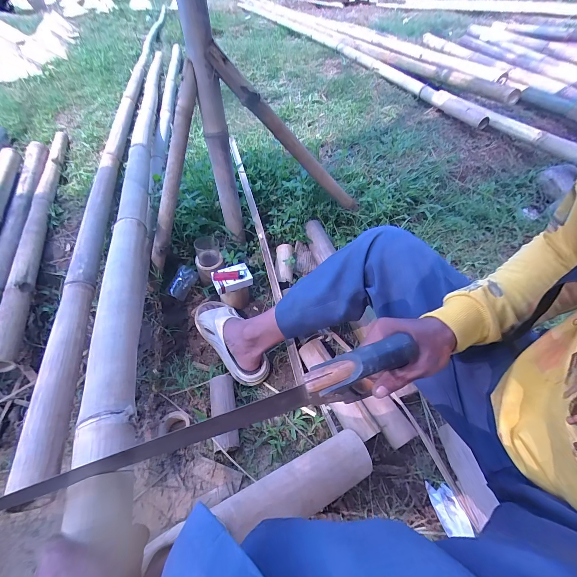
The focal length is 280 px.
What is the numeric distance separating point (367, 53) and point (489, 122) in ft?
3.28

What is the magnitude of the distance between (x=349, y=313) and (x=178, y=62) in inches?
77.17

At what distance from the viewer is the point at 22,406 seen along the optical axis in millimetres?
620

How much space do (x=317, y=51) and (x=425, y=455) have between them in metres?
2.44

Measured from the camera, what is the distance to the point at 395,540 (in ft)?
0.55

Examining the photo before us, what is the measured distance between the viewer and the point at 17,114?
1.45 metres

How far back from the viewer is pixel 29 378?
66.1 centimetres

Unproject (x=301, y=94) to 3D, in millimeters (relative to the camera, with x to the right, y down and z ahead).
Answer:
(72, -1084, 1542)

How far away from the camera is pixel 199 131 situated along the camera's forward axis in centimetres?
129.3

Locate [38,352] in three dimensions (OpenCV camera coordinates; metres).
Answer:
(-0.625, 0.159, 0.690)

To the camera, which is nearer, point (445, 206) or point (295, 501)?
point (295, 501)

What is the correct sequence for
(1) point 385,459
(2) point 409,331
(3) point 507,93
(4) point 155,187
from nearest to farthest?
1. (2) point 409,331
2. (1) point 385,459
3. (4) point 155,187
4. (3) point 507,93

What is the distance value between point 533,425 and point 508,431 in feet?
0.08

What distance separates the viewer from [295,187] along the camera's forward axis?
903 mm

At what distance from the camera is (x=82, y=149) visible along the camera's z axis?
116.9 centimetres

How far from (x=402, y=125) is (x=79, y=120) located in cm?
158.7

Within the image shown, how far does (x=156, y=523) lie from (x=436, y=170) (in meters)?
1.36

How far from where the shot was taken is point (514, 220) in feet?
3.41

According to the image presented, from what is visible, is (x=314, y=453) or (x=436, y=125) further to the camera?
(x=436, y=125)

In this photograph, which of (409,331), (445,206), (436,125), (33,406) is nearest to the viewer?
(409,331)

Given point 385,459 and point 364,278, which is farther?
point 385,459

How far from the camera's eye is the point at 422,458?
577 millimetres

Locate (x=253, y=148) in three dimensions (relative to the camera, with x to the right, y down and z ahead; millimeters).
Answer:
(-153, -603, 1186)
